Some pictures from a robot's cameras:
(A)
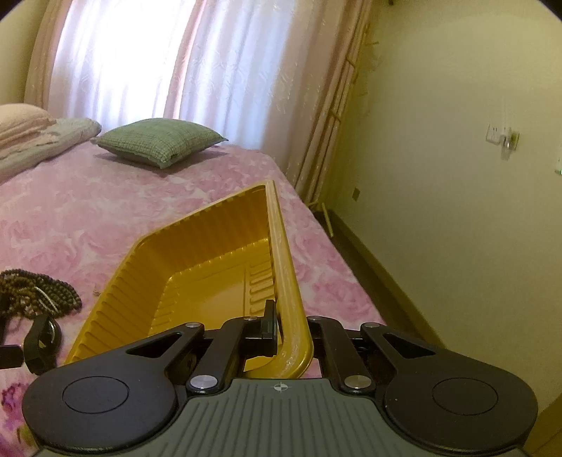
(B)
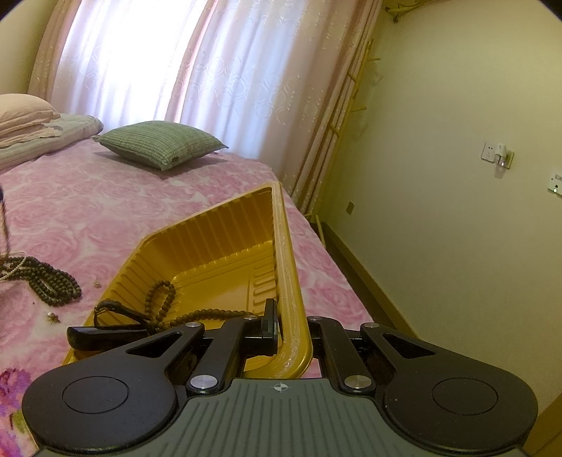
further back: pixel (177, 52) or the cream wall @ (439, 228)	pixel (177, 52)
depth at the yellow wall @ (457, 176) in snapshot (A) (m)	1.05
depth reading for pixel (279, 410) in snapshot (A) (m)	0.05
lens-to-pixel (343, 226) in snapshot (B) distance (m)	2.06
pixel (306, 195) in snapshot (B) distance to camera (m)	2.10
